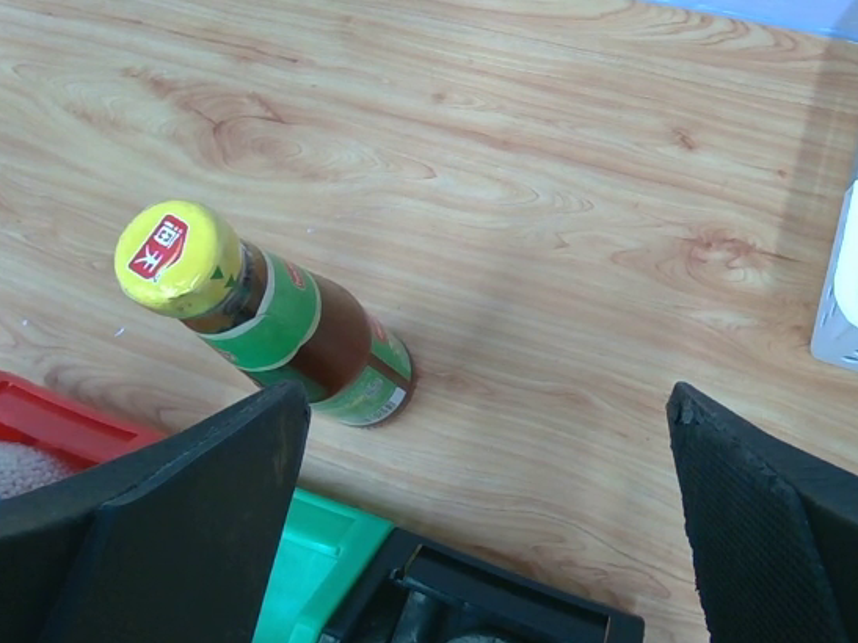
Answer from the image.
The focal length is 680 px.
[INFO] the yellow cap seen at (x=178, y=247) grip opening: 3.4 centimeters
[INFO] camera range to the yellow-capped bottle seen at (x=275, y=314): 22.0 centimeters
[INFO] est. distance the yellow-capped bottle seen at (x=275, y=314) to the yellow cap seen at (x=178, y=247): 4.2 centimeters
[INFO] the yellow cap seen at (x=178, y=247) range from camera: 18.5 centimeters
